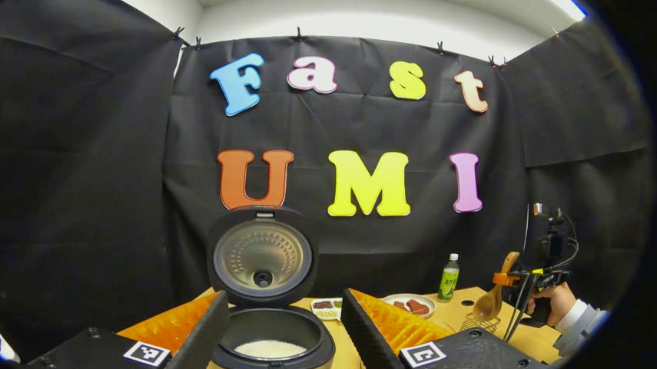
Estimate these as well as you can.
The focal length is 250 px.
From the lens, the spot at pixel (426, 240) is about 0.95 m away.
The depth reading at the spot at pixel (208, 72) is 0.97 m.
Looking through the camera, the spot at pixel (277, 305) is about 0.43 m away.
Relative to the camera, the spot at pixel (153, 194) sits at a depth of 0.80 m.
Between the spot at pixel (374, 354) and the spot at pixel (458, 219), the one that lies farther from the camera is the spot at pixel (458, 219).
